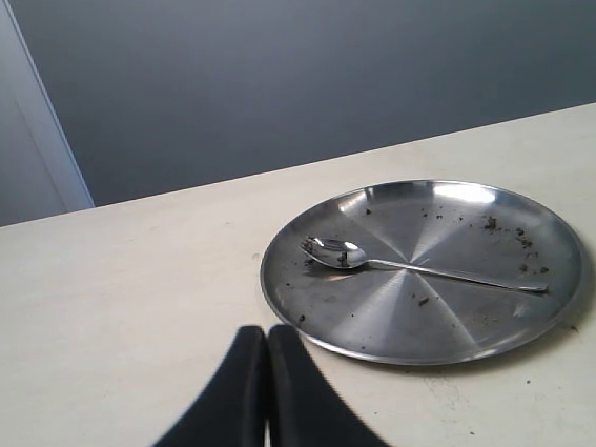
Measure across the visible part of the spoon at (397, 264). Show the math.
True span ≈ 21.2 cm
Endpoints: (301, 247), (543, 291)
Apparent span = √((543 − 301)² + (291 − 247)²) = 246 px
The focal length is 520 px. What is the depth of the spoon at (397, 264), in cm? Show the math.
Depth = focal length × true span / apparent span = 520 × 21.2 / 246 = 44.8 cm
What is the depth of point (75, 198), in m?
1.117
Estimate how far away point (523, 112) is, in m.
1.074
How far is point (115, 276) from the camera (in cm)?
56.8
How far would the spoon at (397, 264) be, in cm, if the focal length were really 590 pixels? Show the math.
Depth = focal length × true span / apparent span = 590 × 21.2 / 246 = 50.8 cm
